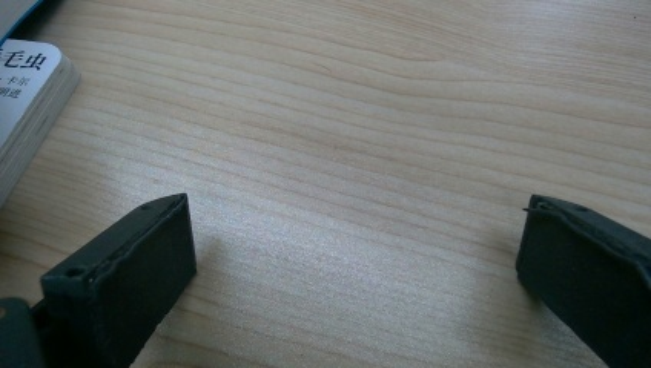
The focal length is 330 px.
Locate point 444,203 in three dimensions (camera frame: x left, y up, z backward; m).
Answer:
(-0.038, -0.006, -0.105)

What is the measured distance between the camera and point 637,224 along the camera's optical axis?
0.334 feet

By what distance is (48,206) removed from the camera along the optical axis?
0.347 ft

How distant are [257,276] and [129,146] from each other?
2.58 inches

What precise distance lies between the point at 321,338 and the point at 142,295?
0.05 metres

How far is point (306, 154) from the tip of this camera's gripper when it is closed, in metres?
0.02

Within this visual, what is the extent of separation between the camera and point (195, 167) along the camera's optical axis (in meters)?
0.11

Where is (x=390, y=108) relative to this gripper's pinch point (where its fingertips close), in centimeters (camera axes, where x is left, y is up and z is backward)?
(-1.5, 3.4, -0.9)

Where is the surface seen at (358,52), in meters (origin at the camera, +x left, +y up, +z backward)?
(-0.014, 0.053, -0.134)

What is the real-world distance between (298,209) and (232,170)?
26 millimetres

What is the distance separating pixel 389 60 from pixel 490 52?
0.04 metres

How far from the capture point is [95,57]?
0.13m

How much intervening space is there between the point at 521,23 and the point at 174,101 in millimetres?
146

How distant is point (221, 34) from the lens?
140 millimetres

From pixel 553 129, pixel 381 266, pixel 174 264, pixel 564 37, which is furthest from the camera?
pixel 564 37

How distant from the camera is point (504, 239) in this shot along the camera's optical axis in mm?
100

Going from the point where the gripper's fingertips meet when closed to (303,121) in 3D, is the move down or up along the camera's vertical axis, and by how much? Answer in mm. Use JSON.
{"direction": "up", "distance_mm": 29}

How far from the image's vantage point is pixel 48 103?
11.6 centimetres

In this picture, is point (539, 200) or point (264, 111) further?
point (264, 111)

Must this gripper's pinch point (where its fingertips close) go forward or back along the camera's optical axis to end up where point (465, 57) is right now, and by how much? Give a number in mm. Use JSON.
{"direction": "forward", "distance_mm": 20}

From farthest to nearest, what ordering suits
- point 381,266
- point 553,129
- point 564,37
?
point 564,37, point 553,129, point 381,266

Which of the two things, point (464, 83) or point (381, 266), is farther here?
point (464, 83)

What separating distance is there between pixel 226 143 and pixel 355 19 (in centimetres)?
7.9

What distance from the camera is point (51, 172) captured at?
111 mm

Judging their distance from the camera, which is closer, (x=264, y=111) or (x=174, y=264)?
(x=174, y=264)

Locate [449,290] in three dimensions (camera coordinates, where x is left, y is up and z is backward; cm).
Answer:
(-3.5, -3.0, -9.4)

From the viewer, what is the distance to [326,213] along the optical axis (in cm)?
10.4
